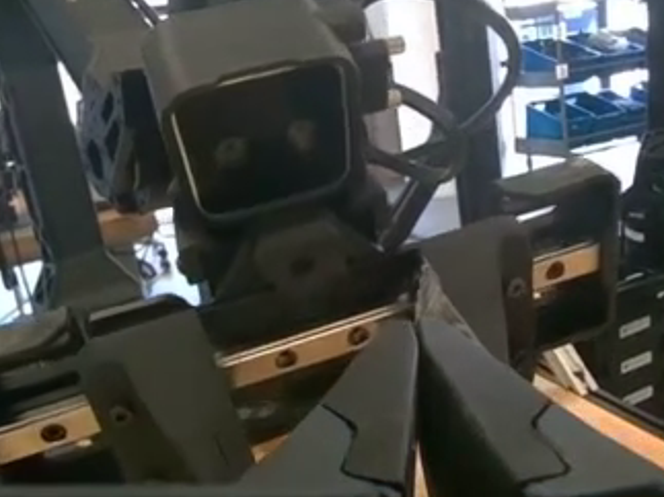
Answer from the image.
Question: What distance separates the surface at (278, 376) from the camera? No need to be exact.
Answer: The surface at (278, 376) sits about 18 centimetres away.

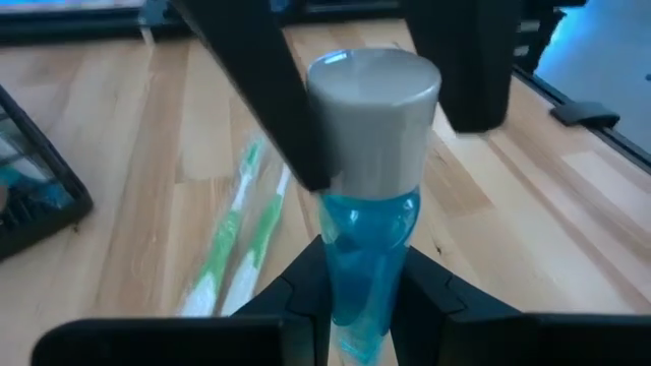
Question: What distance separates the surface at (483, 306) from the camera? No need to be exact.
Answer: The surface at (483, 306) sits about 6 centimetres away.

